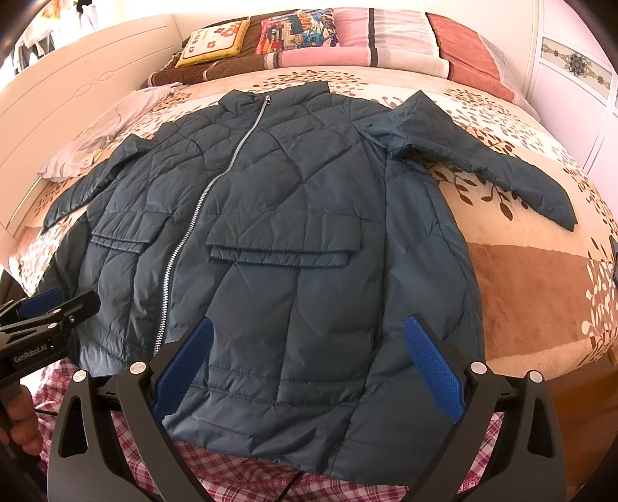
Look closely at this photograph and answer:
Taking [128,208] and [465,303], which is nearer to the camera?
[465,303]

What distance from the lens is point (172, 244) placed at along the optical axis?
0.676 ft

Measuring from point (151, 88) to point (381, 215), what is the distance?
46.17 inches

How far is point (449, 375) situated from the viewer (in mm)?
63

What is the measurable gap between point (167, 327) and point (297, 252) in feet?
0.421

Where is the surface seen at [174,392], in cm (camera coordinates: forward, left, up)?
(6.4, 4.7, -4.9)

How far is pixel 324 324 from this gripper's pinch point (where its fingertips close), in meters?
0.031

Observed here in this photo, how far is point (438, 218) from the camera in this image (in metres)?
0.187

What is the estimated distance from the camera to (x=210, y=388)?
138mm

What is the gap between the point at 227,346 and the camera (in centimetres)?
15.5

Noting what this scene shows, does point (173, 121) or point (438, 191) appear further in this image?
point (173, 121)

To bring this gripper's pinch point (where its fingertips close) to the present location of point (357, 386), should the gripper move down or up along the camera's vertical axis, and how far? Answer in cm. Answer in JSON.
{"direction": "down", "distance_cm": 4.9}

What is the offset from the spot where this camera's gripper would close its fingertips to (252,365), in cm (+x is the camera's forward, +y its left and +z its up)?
(1.7, 3.8, -4.0)

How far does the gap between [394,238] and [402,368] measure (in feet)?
0.344

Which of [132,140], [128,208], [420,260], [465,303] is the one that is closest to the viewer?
[465,303]

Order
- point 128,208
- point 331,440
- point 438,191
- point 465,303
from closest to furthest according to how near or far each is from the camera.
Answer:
point 331,440
point 465,303
point 438,191
point 128,208

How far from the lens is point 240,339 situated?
0.514 ft

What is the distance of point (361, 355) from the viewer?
14.3 cm

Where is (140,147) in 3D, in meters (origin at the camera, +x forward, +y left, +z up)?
(0.338, 0.316, 0.201)

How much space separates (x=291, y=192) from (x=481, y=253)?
8.52 inches

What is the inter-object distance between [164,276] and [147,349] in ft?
0.227

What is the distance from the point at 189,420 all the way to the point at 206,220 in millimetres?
179

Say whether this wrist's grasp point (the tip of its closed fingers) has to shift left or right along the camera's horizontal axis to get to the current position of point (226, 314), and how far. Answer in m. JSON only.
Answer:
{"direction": "left", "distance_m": 0.061}

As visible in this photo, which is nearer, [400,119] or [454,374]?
[454,374]

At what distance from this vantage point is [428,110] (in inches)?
10.52

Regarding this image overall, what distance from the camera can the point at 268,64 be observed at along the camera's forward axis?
2.445 feet

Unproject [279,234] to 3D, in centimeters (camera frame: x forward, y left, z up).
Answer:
(19.8, 2.3, 1.5)
